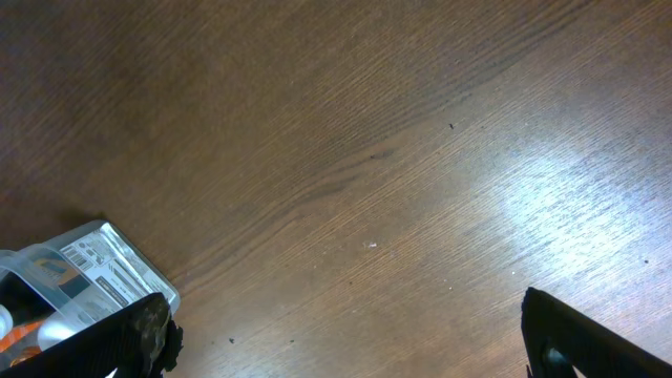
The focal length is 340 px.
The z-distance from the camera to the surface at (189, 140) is 29.0 centimeters.
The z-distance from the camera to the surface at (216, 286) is 32.8 centimeters.
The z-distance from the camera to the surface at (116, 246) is 29.4 centimeters.
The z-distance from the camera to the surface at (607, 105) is 27.0 centimeters.
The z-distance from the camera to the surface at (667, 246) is 30.2 centimeters.
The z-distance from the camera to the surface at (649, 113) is 27.1 centimeters.
